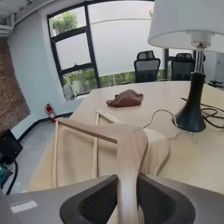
How far is the surface at (85, 118) from the surface at (73, 110), in centimeters? Reply in plain English. -> About 222.6 centimetres apart.
Guess how far the surface at (73, 110) is from the lens. Use centimeters. Reply in plain English. -> It's roughly 240.9 centimetres from the lens.
Quick check: how far is the surface at (49, 182) from the surface at (72, 98), in centimeters? Reply in plain English. -> 237.0 centimetres
What's the range from the camera to the surface at (186, 112), in centimeters? Reply in plain English. -> I'd estimate 20.0 centimetres.
Looking at this photo, what's the depth of the surface at (72, 98), in centimeters? Reply in plain English. -> Approximately 231.7 centimetres.
The surface at (85, 118) vs the surface at (49, 182): is the first one farther from the camera? -> yes
